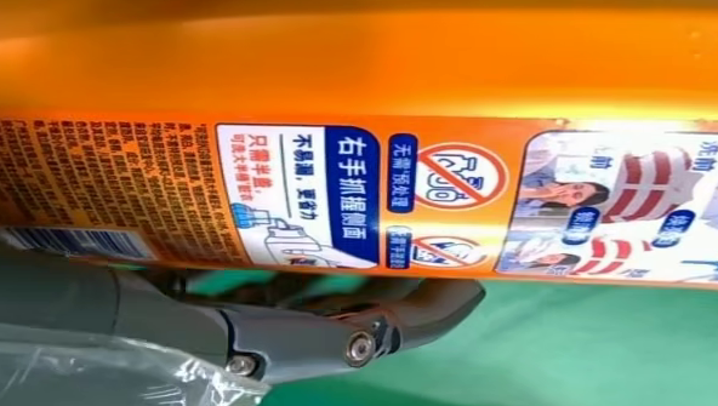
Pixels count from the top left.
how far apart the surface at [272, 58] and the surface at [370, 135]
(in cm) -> It's about 2.2 cm.
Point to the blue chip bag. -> I can't see the blue chip bag here.
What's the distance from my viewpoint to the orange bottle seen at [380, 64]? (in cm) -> Close to 9.0 cm.
